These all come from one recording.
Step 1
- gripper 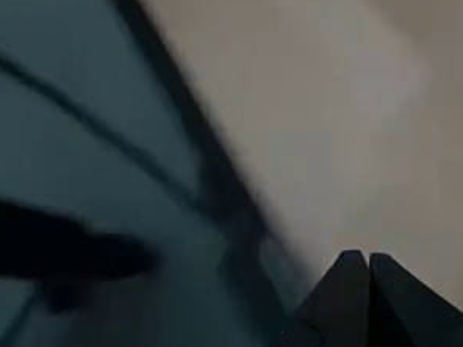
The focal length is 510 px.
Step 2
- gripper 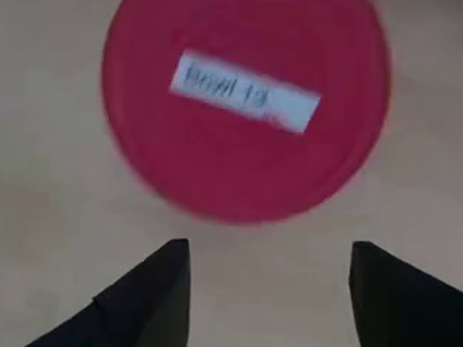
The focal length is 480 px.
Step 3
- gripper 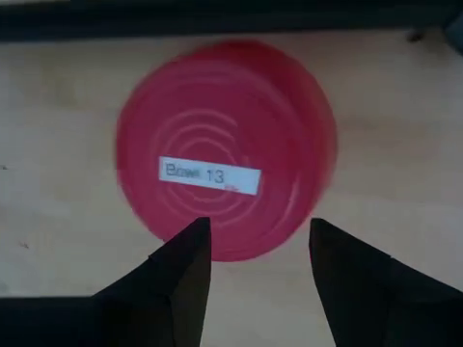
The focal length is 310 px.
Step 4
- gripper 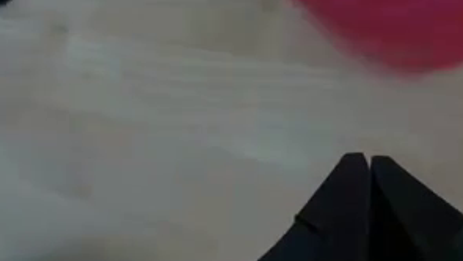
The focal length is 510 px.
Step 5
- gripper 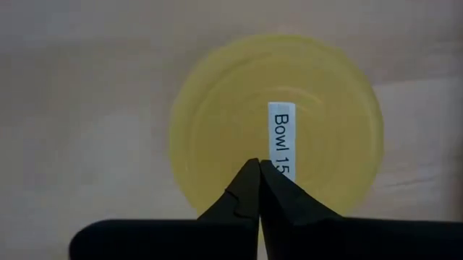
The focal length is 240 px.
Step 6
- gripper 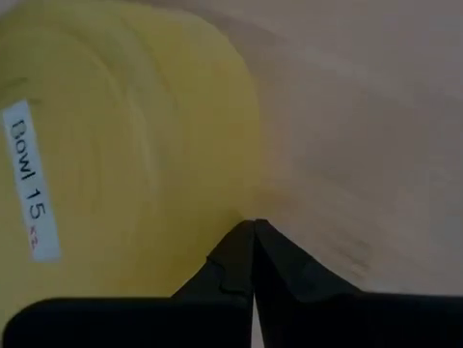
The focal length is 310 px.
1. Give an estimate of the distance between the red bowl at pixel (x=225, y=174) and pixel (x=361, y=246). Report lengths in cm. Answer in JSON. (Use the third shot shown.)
{"result_cm": 7}
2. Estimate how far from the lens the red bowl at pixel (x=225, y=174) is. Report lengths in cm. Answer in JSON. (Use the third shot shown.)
{"result_cm": 14}
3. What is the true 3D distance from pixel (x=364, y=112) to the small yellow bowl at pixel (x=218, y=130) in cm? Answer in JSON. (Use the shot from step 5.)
{"result_cm": 9}
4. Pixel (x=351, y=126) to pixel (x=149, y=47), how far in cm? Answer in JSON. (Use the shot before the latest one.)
{"result_cm": 13}
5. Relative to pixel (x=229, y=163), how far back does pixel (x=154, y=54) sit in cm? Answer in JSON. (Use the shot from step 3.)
{"result_cm": 4}
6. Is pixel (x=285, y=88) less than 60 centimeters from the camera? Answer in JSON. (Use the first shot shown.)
{"result": true}
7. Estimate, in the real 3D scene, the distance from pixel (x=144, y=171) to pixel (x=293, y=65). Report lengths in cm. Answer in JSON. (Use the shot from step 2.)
{"result_cm": 6}
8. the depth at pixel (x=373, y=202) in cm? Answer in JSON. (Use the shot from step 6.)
{"result_cm": 12}
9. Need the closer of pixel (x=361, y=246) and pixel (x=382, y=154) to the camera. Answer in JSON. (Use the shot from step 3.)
{"result": "pixel (x=361, y=246)"}
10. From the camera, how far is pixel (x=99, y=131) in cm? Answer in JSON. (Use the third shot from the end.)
{"result_cm": 27}
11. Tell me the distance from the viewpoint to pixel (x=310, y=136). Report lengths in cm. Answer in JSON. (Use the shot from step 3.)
{"result_cm": 13}
